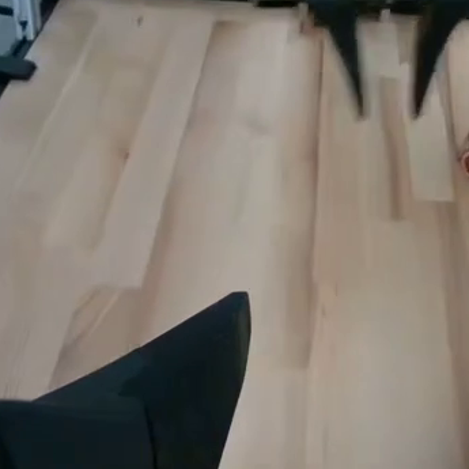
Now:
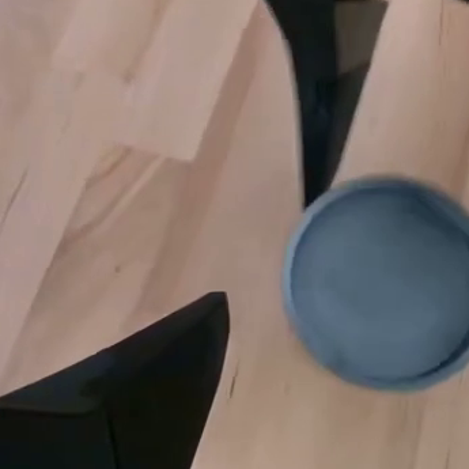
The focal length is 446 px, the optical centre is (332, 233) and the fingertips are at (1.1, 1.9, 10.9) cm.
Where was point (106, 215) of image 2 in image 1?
[88, 332]
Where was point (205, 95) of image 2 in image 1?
[144, 245]
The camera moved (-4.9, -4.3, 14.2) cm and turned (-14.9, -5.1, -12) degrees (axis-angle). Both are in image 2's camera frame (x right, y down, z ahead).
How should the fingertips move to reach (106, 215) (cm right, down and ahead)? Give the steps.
Same point in image 1: (88, 332)
Lens distortion: small
Corrected for the turn = (88, 332) rotated by (14.9, 5.1, 12) degrees = (137, 168)
Parallax in y = 168 − 215 = -47 px
Pixels from centre = 168 − 233 = -65 px
Depth = (focal length × move down − pixels from centre × move ahead) / parallax = (446 × (-4.3) − (-65) × 14.2) / (-47) = (-1917.8 − (-923)) / (-47) = -994.8 / (-47) = 21.2 cm
Right of the camera = (x − centre x) × depth / focal length = (106 − 332) × 21.2 / 446 = -10.7 cm
Down from the camera = (y − centre y) × depth / focal length = (215 − 233) × 21.2 / 446 = -0.9 cm
Offset = (right, down, depth) − fingertips = (-10.7, -0.9, 21.2) − (1.1, 1.9, 10.9) = (-11.8, -2.8, 10.3) cm
Between the fingers? no
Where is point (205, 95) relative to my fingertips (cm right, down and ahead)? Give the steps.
Same point in image 1: (144, 245)
Lens distortion: small
Corrected for the turn = (144, 245) rotated by (14.9, 5.1, 12) degrees = (197, 93)
Parallax in x = 197 − 205 = -8 px, too small to triangulate
Estimated depth ≈ 23.3 cm
Right of the camera = (x − centre x) × depth / focal length = (205 − 332) × 23.3 / 446 = -6.6 cm
Down from the camera = (y − centre y) × depth / focal length = (95 − 233) × 23.3 / 446 = -7.2 cm
Offset = (right, down, depth) − fingertips = (-6.6, -7.2, 23.3) − (1.1, 1.9, 10.9) = (-7.7, -9.1, 12.4) cm
Between the fingers? no
